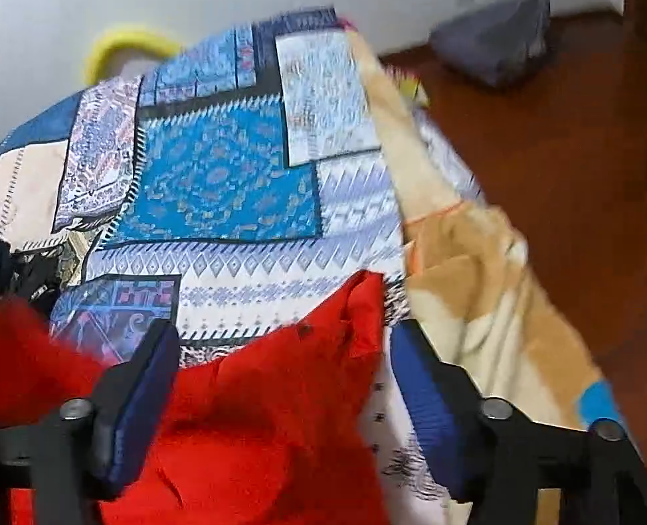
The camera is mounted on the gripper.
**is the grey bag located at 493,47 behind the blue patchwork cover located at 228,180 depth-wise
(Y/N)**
Y

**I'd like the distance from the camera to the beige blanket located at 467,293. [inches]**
about 12.3 inches

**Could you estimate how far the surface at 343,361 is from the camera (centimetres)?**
about 26.2 centimetres

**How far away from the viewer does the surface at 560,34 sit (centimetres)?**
about 135.3 centimetres

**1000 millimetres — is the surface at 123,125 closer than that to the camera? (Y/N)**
Y

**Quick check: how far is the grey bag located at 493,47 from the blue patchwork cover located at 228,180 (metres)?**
about 1.068 metres

